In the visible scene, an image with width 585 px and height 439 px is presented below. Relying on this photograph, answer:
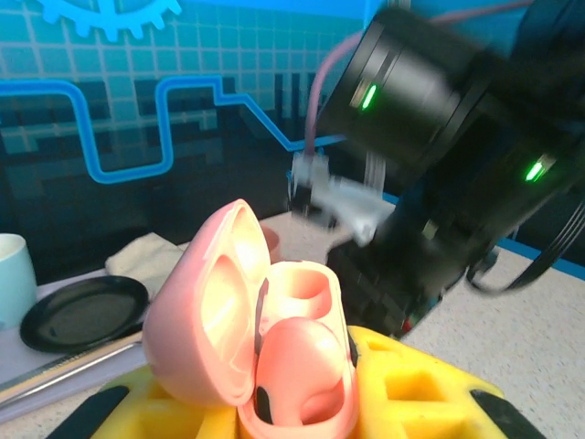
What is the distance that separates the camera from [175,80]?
568 millimetres

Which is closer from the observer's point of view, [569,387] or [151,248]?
[569,387]

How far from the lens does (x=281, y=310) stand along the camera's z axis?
87mm

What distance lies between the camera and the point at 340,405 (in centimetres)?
6.1

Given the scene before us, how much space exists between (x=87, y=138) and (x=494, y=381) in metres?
0.625

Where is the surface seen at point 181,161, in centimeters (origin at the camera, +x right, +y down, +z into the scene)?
(-19.4, -10.1, 62.2)

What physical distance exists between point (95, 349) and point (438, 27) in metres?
0.462

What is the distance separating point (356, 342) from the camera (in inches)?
2.99

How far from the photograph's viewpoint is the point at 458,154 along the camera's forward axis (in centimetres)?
18.1

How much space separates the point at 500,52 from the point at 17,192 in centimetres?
57.5

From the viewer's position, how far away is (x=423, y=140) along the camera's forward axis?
16.3 centimetres

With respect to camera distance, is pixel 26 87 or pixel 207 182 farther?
pixel 207 182

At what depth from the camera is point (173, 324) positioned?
5.0 centimetres

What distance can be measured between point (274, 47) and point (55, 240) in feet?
1.632

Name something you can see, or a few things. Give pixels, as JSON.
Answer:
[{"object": "salmon-pink charging case", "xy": [206, 306]}]

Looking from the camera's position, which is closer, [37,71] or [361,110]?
[361,110]

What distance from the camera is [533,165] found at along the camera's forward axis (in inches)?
6.23

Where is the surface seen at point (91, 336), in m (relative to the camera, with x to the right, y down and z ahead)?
(-0.248, 0.145, 0.437)
